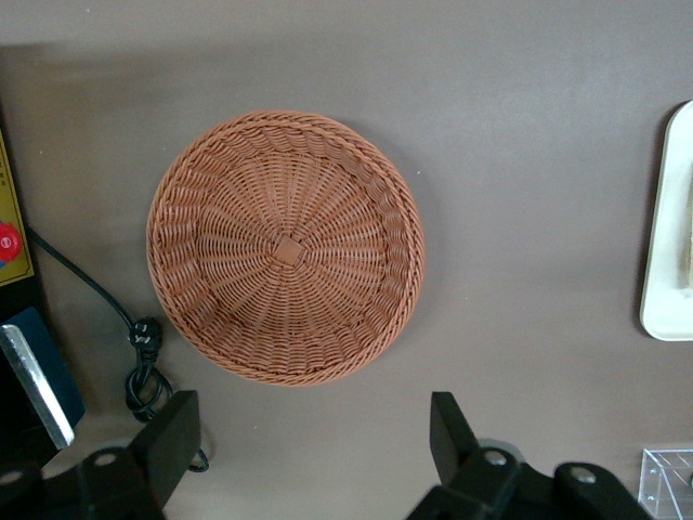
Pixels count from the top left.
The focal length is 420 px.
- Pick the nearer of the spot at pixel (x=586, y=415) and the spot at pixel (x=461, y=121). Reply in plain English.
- Looking at the spot at pixel (x=586, y=415) and the spot at pixel (x=461, y=121), the camera sits closer to the spot at pixel (x=461, y=121).
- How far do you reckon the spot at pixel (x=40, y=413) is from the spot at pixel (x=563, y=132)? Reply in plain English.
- The 3D distance between the spot at pixel (x=40, y=413) and the spot at pixel (x=563, y=132) comes to 63.6 centimeters.
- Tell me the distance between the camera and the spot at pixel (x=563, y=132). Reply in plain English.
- Along the camera's viewing axis, the spot at pixel (x=563, y=132) is 44.2 centimeters out.
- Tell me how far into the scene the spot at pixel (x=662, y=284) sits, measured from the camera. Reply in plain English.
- Measured from the camera, the spot at pixel (x=662, y=284) is 47.2 centimeters away.
